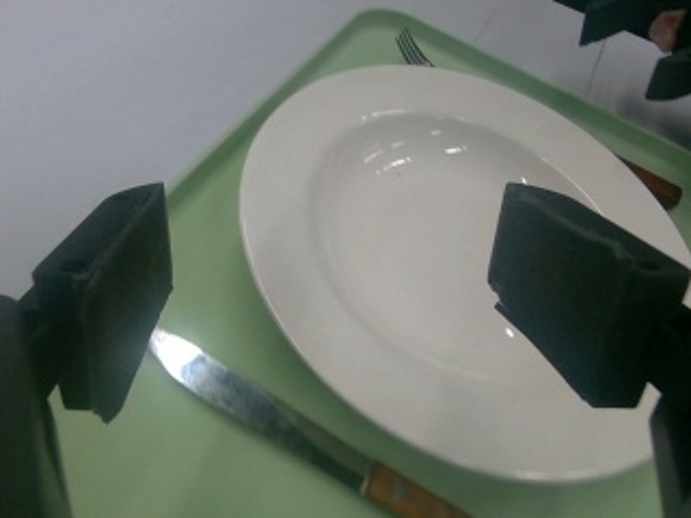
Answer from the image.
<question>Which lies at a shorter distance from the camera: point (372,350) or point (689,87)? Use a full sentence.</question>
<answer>Of point (372,350) and point (689,87), the one in front from the camera's view is point (372,350).</answer>
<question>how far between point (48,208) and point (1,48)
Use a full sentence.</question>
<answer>distance from point (48,208) to point (1,48) is roughly 11.9 centimetres</answer>
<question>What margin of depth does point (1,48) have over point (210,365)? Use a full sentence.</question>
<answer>The offset in depth of point (1,48) relative to point (210,365) is 6.7 centimetres.</answer>
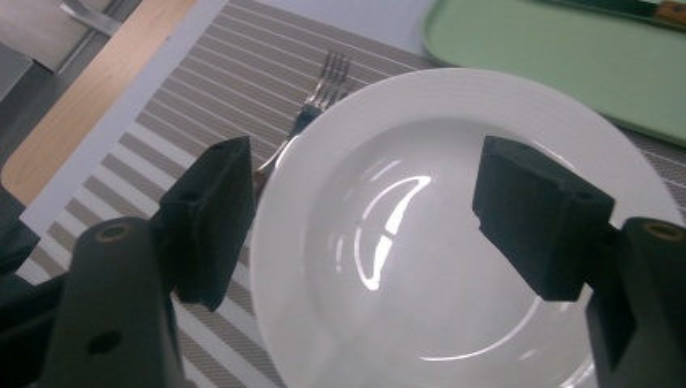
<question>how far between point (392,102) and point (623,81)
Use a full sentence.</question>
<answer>distance from point (392,102) to point (623,81) is roughly 14.6 centimetres</answer>
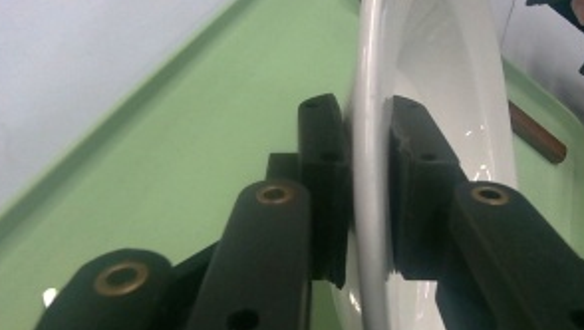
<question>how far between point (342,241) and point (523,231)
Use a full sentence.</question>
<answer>distance from point (342,241) to point (523,231) is roughly 3.4 centimetres</answer>
